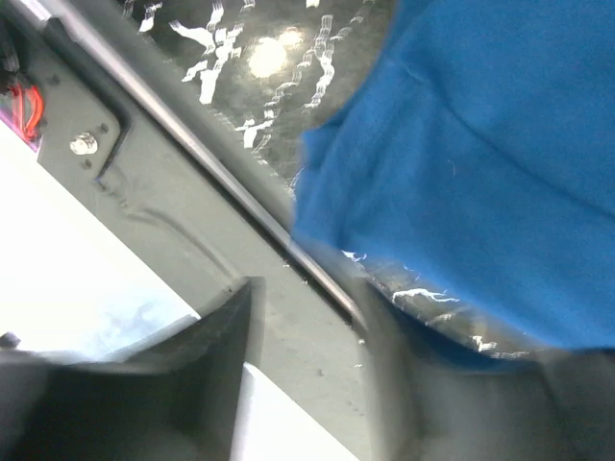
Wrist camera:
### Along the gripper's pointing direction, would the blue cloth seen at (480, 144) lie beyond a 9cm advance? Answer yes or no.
No.

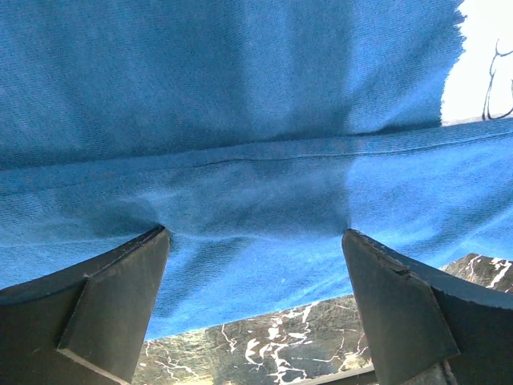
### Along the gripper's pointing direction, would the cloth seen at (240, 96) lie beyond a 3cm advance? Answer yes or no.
No.

